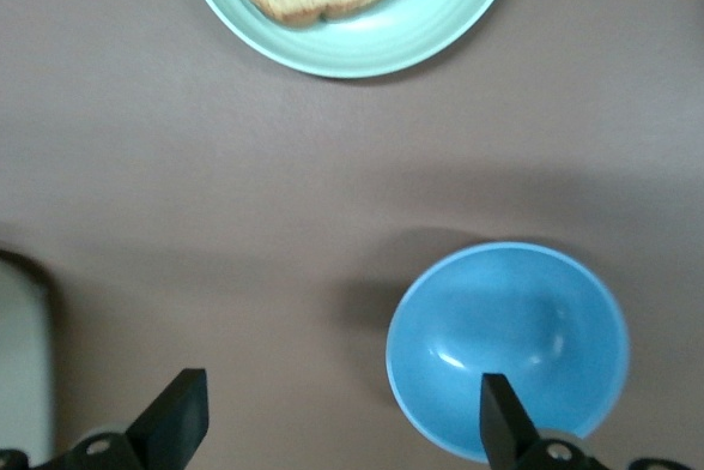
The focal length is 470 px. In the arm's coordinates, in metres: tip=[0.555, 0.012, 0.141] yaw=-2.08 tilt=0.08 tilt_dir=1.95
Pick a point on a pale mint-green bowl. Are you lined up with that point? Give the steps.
Pale mint-green bowl: pixel (419, 19)
Where the gripper would land: (369, 280)
Offset right in the picture ≈ 0.035 m
Offset up in the picture ≈ 0.164 m
Picture right, in the arm's axes = (cos(yaw), sin(yaw)) = (cos(-2.08), sin(-2.08)) = (-0.487, -0.873)
Picture up, in the arm's axes = (-sin(yaw), cos(yaw)) = (0.873, -0.487)
Move = offset right · picture right + offset up · picture up = 0.035 · (-0.487, -0.873) + 0.164 · (0.873, -0.487) = (0.126, -0.110) m
Target = tip + move = (0.555, 0.012) + (0.126, -0.110) = (0.681, -0.098) m
Length of the move = √(0.126² + (-0.110)²) = 0.167 m
Lined up (within 0.02 m)? 0.167 ≥ 0.02, so no
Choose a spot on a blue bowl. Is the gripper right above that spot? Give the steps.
Blue bowl: pixel (517, 309)
Where the gripper would land: (369, 280)
Offset right in the picture ≈ 0.098 m
Offset up in the picture ≈ -0.019 m
Picture right, in the arm's axes = (cos(yaw), sin(yaw)) = (cos(-2.08), sin(-2.08)) = (-0.487, -0.873)
Picture up, in the arm's axes = (-sin(yaw), cos(yaw)) = (0.873, -0.487)
Move = offset right · picture right + offset up · picture up = 0.098 · (-0.487, -0.873) + (-0.019) · (0.873, -0.487) = (-0.064, -0.076) m
Target = tip + move = (0.555, 0.012) + (-0.064, -0.076) = (0.491, -0.064) m
Length of the move = √((-0.064)² + (-0.076)²) = 0.099 m
Lined up (within 0.02 m)? 0.099 ≥ 0.02, so no
